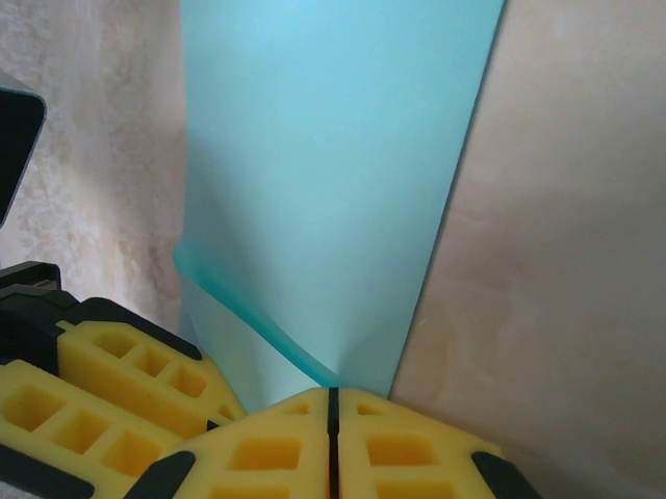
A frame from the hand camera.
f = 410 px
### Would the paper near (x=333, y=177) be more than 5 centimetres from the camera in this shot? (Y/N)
Y

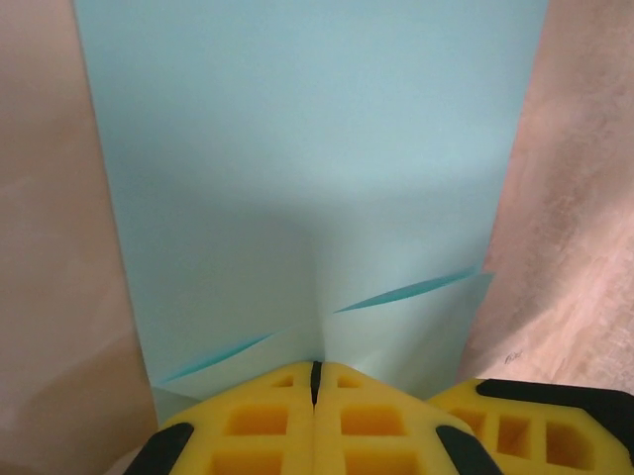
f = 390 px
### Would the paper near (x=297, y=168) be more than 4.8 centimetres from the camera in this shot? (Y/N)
Y

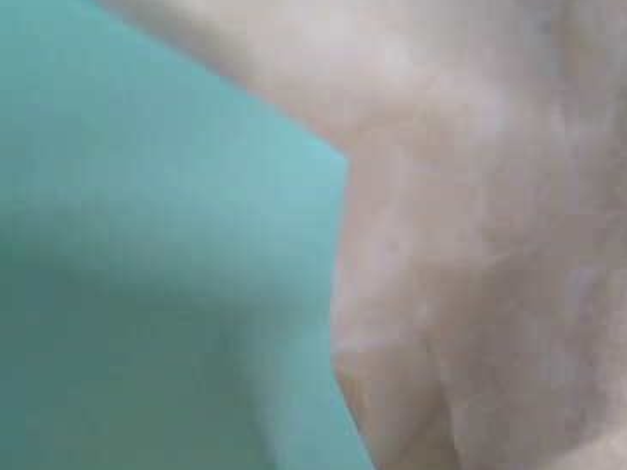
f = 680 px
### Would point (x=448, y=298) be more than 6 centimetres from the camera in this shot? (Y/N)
Y

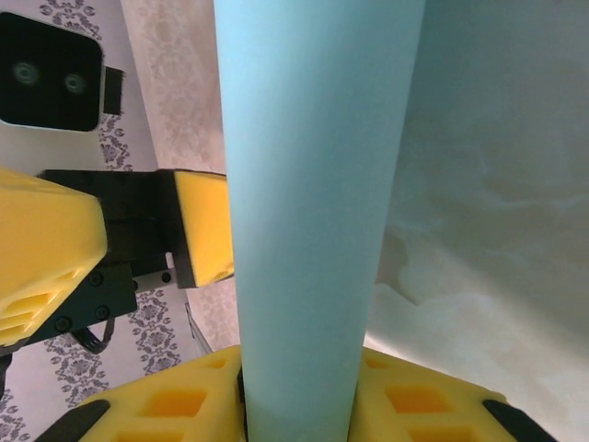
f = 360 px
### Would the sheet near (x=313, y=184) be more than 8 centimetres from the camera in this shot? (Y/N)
N

